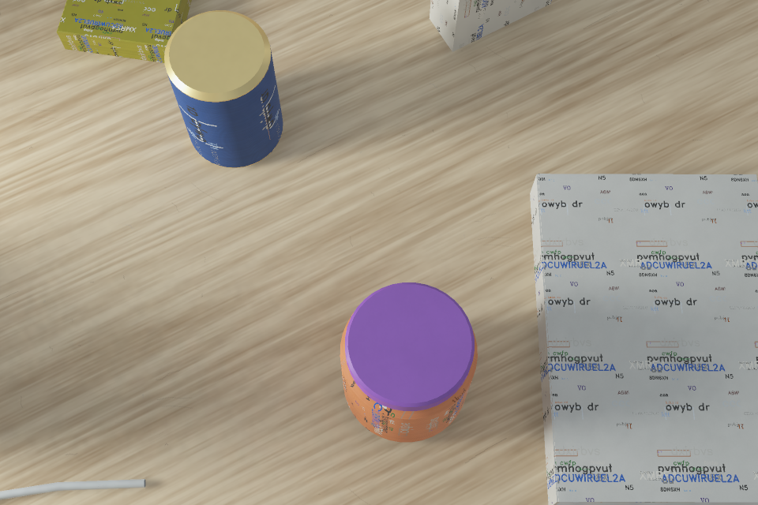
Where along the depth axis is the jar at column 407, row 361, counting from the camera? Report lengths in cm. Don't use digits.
Sixty-three centimetres.
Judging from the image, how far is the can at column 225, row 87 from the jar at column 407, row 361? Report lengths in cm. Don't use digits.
Twenty-three centimetres.
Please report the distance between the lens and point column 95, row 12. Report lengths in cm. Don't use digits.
Eighty-one centimetres.
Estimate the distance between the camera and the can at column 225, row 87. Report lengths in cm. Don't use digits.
Sixty-nine centimetres.
